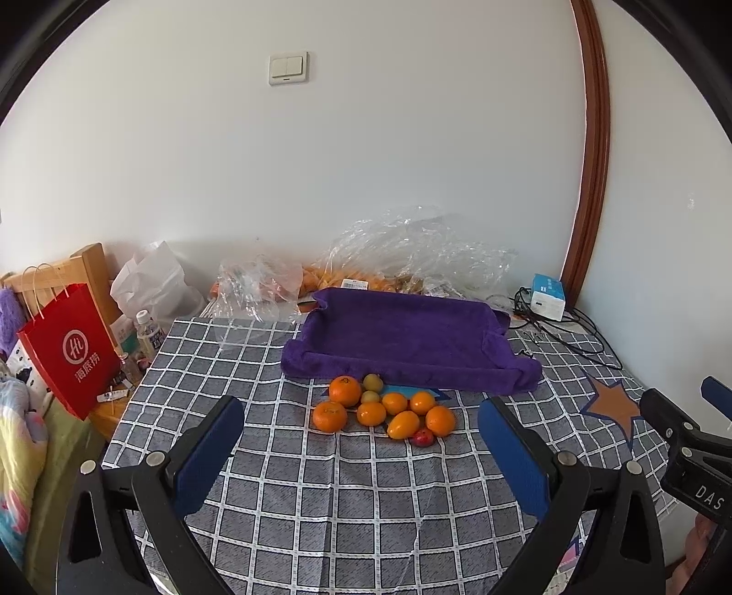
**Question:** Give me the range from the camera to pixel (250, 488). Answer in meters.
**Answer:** Estimated at 0.247m.

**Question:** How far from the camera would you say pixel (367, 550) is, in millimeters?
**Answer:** It's about 202mm away.

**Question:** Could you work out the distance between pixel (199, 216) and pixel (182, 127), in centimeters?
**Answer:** About 25.1cm.

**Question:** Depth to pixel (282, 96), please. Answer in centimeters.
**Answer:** 46.1cm, roughly.

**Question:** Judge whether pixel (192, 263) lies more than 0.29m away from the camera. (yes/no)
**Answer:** yes

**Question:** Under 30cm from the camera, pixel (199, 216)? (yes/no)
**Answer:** no

